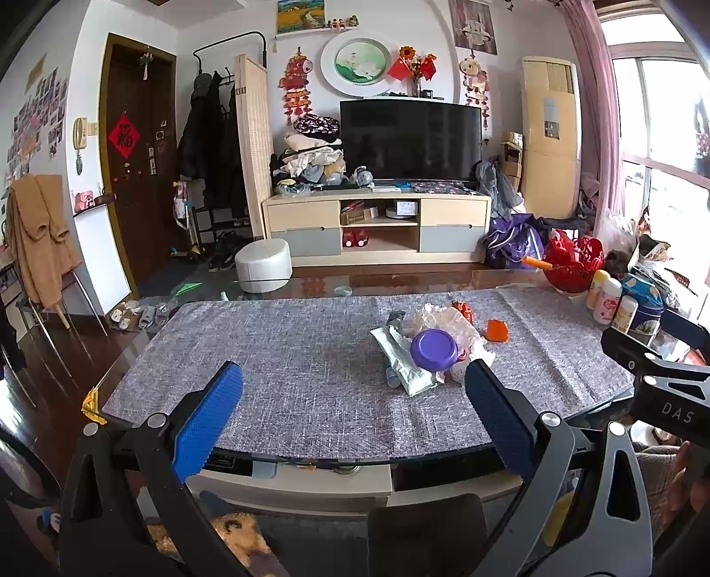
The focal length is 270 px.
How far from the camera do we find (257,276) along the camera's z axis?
1.345 m

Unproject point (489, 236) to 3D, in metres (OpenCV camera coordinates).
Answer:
(0.890, -0.326, 1.648)

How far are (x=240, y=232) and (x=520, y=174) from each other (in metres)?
2.206

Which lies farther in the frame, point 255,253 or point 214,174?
point 214,174

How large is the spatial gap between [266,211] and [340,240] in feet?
1.688

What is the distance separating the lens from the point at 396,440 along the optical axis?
0.303 meters

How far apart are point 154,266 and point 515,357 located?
2.547 meters

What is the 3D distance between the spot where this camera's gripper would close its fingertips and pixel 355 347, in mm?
351

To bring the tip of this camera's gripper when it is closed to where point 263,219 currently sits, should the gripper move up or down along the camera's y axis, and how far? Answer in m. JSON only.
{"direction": "up", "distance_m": 0.455}

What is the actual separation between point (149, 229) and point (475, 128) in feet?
9.239

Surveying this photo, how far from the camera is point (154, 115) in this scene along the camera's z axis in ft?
5.184

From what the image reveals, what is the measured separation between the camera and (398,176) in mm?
1900

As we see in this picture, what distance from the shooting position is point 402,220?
171.8cm

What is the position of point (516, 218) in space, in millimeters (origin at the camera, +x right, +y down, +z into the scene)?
(1137, -477, 1661)

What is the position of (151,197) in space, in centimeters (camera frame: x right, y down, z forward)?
(-180.0, -77.9, 181.8)

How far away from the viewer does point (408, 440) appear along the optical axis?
11.81 inches

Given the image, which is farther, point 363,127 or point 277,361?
point 363,127

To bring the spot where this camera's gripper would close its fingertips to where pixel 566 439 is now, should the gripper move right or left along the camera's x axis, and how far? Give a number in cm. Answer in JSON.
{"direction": "right", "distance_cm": 6.1}

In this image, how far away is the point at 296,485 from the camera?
372 millimetres

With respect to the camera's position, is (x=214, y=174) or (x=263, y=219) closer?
(x=263, y=219)

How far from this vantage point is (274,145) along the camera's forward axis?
6.185 feet

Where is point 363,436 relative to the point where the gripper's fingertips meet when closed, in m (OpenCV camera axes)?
(0.010, 0.158, 0.181)

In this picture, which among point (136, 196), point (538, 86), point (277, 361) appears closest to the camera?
point (277, 361)

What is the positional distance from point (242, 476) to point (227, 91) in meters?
2.472

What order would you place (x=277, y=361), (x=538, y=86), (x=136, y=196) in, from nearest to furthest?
(x=277, y=361), (x=538, y=86), (x=136, y=196)

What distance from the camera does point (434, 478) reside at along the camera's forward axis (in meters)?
0.386

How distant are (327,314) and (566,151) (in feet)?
6.708
